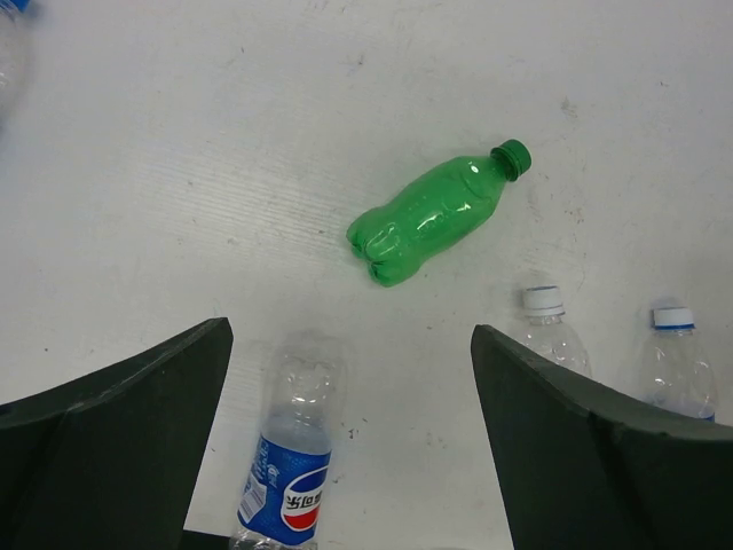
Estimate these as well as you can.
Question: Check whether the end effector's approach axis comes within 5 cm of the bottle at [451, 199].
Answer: no

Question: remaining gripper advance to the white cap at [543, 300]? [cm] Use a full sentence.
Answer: The along-axis distance from the fingertips to the white cap at [543, 300] works out to 14.6 cm.

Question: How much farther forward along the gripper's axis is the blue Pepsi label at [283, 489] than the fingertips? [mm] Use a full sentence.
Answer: The forward distance from the fingertips along the tool axis to the blue Pepsi label at [283, 489] is 6 mm.

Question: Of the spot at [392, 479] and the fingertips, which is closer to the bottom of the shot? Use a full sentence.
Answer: The spot at [392, 479] is closer to the bottom edge than the fingertips.

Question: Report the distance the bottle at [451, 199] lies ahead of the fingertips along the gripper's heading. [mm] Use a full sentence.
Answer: The along-axis distance from the fingertips to the bottle at [451, 199] works out to 178 mm.

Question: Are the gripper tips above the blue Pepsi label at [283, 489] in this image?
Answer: Yes.

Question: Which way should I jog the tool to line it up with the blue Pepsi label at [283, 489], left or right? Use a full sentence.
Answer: To bring the tool in line with the blue Pepsi label at [283, 489], nudge it left.

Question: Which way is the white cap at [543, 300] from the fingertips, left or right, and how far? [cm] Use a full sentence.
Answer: Laterally, the white cap at [543, 300] lies away from the gripper tips by 15.3 cm to the right.

